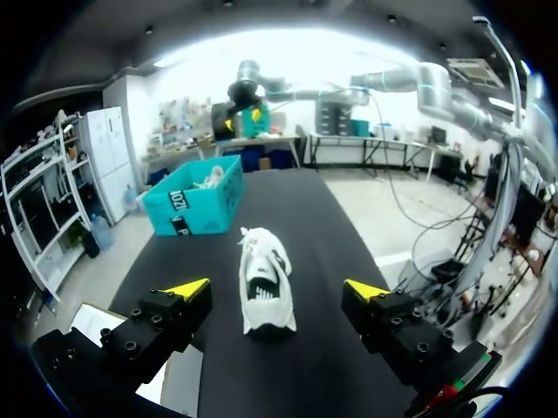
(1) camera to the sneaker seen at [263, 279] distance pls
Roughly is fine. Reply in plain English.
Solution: In this image, the depth of the sneaker seen at [263, 279] is roughly 0.32 meters.
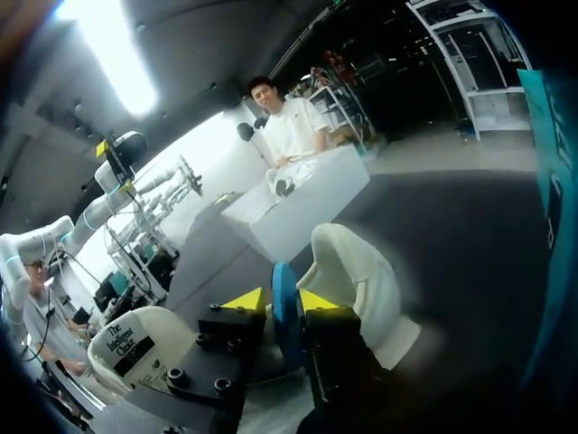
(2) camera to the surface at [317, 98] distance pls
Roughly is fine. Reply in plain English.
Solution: In this image, the depth of the surface at [317, 98] is roughly 2.93 meters.
